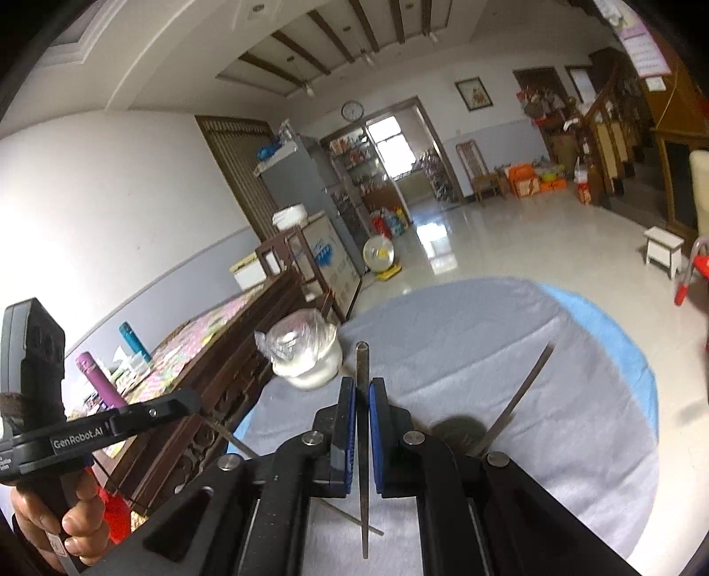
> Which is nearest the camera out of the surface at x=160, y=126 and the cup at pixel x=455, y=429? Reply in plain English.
Going with the cup at pixel x=455, y=429.
